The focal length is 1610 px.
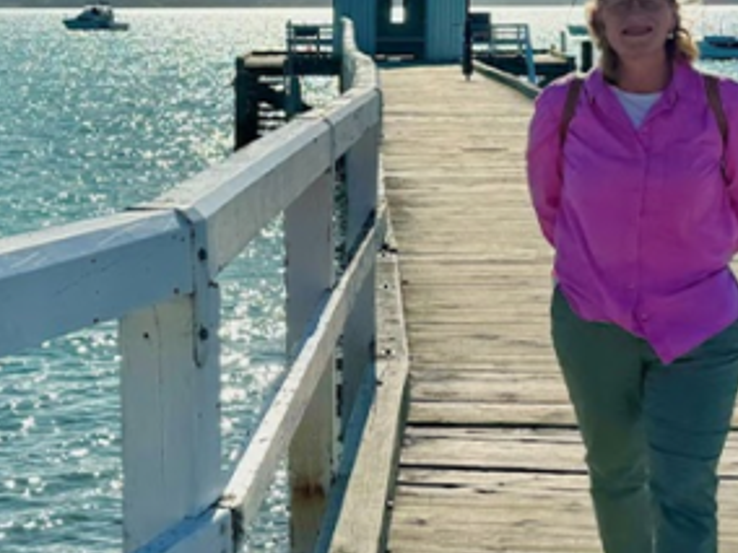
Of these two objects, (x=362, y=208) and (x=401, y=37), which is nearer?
(x=362, y=208)

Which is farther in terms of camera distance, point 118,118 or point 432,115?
point 118,118

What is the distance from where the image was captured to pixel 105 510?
14.3m

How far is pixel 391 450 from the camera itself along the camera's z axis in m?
5.31

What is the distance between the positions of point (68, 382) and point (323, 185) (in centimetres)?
1445

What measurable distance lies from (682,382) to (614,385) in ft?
0.62

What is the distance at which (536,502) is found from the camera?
544 centimetres

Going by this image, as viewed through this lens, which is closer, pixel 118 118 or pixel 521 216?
pixel 521 216

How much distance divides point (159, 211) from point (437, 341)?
6121 millimetres

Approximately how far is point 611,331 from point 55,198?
40.3m

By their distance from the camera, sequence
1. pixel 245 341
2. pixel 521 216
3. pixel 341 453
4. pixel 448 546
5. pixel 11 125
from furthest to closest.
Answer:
pixel 11 125 → pixel 245 341 → pixel 521 216 → pixel 341 453 → pixel 448 546

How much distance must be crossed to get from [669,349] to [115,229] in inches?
78.6

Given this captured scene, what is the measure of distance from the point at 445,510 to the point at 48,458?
10962 millimetres

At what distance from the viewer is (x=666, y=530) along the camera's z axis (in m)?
3.83

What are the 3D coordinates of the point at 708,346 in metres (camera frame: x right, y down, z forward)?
(0.79, 0.16, 3.77)

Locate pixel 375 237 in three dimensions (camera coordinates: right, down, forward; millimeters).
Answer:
(23, -143, 5875)

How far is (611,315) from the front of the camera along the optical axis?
3.80 metres

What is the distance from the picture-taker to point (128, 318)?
2162mm

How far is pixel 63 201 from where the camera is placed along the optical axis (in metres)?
42.5

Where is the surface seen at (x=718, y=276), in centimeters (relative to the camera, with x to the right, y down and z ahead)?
(83, 0, 382)

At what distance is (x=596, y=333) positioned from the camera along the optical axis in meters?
3.88

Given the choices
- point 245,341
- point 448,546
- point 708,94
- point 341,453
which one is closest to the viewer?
point 708,94

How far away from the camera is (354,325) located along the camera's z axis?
20.3ft
